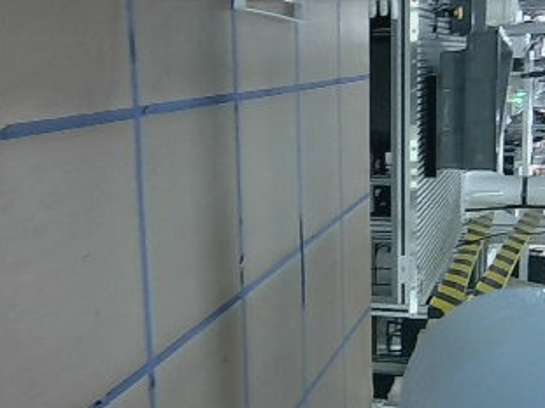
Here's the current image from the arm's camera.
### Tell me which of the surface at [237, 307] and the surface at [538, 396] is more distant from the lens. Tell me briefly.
I'd go with the surface at [237, 307].

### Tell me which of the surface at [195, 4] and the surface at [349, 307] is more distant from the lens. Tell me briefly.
I'd go with the surface at [349, 307].

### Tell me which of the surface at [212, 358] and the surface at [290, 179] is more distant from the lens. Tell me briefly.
I'd go with the surface at [290, 179].

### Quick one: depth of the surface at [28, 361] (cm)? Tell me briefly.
Maybe 60.9 centimetres.

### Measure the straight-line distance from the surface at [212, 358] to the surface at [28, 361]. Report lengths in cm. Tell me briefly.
Around 34.2 centimetres, point to point.

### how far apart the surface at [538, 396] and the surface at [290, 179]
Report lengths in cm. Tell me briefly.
Looks like 104.9 centimetres.

